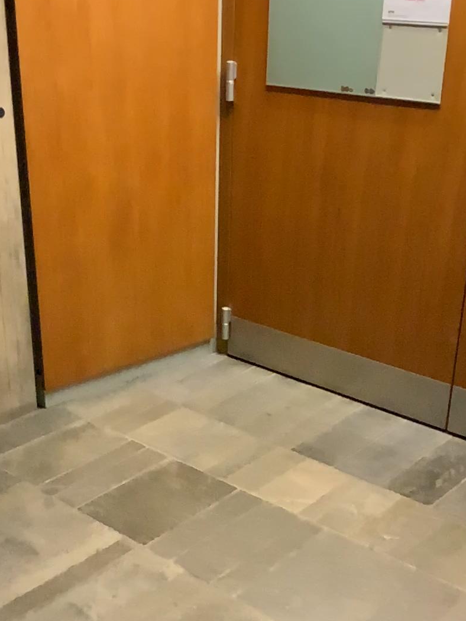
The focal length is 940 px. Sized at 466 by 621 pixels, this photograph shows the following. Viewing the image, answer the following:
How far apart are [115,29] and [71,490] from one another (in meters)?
1.42

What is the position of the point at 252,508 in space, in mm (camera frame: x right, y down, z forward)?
(57, 556, 2611)

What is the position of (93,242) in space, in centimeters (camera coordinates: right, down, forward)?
(-46, -22, 312)

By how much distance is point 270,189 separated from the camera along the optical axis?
3284 millimetres

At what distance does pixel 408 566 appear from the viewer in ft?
7.79

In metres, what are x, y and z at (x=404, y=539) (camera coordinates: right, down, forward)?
(0.45, 0.61, 2.49)

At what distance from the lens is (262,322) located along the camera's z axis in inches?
137

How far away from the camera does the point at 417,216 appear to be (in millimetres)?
2952

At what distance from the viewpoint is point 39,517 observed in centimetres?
253

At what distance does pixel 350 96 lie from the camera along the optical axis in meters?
2.98

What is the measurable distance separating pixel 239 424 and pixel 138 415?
344 millimetres

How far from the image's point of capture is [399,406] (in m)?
3.17

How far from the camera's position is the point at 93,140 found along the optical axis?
9.89ft

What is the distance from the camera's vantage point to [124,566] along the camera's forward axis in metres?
2.34

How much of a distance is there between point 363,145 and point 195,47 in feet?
2.21
